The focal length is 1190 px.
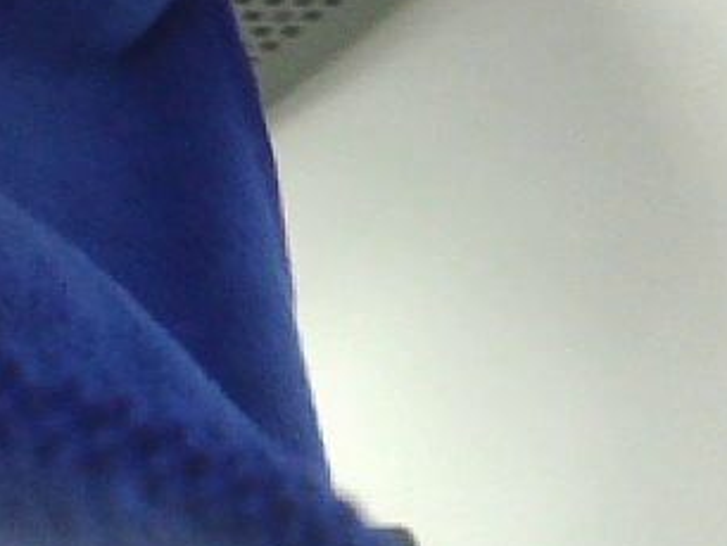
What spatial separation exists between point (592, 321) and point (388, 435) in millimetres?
81

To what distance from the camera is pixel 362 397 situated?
1.397 feet

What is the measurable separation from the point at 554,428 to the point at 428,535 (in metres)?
0.056

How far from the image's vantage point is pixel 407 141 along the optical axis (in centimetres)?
46.4

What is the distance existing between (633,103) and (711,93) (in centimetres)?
2.7

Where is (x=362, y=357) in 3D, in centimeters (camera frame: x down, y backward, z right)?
(3.1, -43.2, 0.0)

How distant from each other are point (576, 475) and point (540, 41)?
173 millimetres

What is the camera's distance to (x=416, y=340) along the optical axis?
1.407 feet

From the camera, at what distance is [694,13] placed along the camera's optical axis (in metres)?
0.450

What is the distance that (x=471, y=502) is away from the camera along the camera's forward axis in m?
0.399

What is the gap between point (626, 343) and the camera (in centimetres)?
40.5

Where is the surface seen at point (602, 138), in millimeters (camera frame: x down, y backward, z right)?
(-49, -440, 87)

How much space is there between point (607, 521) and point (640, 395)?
4.4cm

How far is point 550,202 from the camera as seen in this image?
0.435 metres

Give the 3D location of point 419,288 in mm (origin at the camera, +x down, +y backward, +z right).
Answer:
(6, -437, 21)

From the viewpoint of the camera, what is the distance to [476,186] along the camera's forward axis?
447mm

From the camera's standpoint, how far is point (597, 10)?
46.3 centimetres

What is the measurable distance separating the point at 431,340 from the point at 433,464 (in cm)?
4.6
